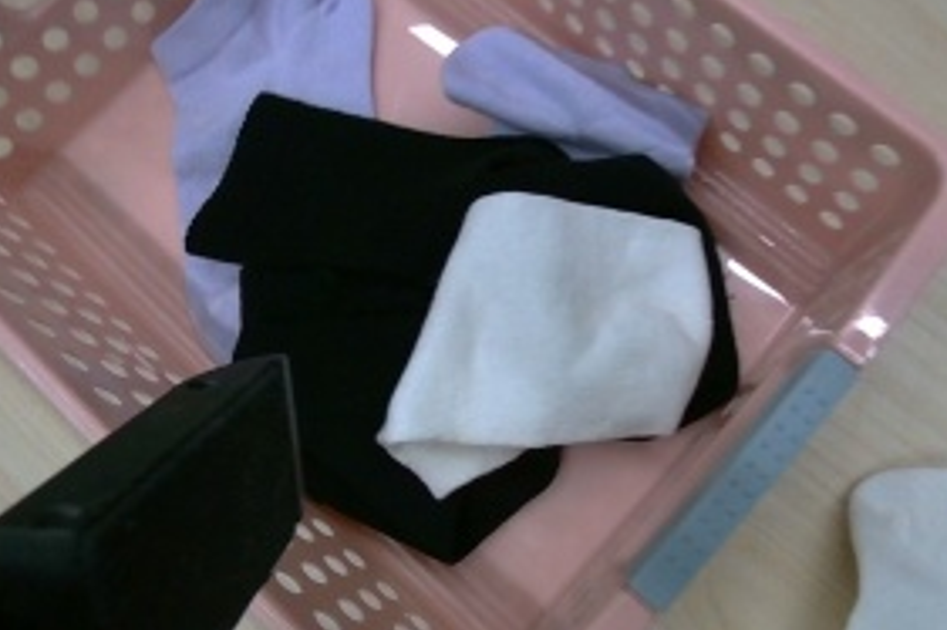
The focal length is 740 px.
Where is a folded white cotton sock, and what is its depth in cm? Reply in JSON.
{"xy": [554, 338], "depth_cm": 22.8}
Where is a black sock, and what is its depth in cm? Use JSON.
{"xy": [352, 220], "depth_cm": 25.8}
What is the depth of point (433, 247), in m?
0.246
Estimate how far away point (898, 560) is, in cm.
25.0
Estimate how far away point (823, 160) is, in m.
0.230
